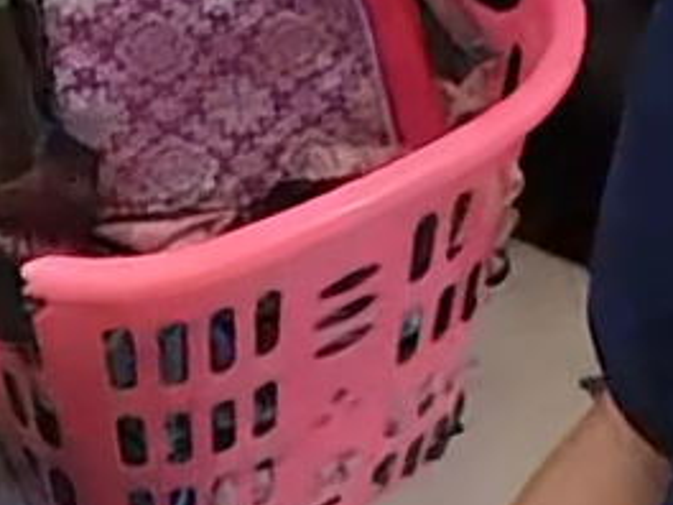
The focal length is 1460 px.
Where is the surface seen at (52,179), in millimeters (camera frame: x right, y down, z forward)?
(-162, -41, 823)

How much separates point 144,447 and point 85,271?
205mm

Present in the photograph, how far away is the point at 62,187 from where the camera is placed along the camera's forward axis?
83.0 centimetres

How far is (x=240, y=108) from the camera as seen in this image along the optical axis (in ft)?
3.027

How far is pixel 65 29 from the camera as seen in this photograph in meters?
0.908

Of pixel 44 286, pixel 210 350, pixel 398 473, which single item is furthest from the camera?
pixel 398 473

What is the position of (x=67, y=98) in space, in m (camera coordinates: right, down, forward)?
(-0.168, -0.096, 0.903)

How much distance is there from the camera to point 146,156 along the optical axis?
88.5 cm

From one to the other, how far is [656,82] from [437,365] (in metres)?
0.700

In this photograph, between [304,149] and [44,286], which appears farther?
[304,149]

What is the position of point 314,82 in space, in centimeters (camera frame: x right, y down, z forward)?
(-1.4, -11.0, 95.2)

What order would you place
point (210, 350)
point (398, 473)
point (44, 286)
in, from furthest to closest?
point (398, 473) > point (210, 350) > point (44, 286)

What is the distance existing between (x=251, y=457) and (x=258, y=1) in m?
0.309

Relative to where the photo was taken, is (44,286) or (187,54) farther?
(187,54)

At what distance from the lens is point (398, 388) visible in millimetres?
1044

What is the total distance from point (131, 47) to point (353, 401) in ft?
0.946

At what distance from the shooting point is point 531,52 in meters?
1.012

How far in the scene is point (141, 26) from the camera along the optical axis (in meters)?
0.926

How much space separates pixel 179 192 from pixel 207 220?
0.025m

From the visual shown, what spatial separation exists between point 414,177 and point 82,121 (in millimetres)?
213

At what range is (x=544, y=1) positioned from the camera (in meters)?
1.000

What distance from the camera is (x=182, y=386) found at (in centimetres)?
90.2
